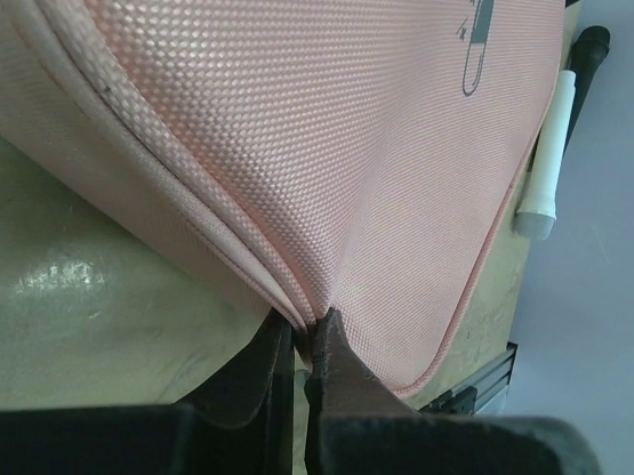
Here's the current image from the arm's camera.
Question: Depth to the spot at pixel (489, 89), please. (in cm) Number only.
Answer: 19

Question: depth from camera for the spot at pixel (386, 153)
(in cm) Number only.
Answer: 14

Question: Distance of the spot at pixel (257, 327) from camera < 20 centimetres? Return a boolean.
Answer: false

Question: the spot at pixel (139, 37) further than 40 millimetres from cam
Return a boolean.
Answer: true

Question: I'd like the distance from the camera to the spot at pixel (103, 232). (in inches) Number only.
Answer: 7

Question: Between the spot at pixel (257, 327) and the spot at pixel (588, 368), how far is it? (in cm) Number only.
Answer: 64

